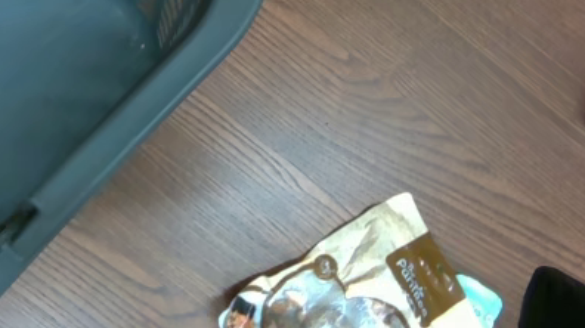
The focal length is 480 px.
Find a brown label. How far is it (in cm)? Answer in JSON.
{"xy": [423, 272], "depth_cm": 45.4}
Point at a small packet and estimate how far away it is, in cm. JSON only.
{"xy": [364, 311], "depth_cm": 44.1}
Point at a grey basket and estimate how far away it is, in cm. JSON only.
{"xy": [9, 0], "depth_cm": 43.2}
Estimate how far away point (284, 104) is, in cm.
46.5
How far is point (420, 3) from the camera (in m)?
0.488
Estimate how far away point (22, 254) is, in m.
0.167
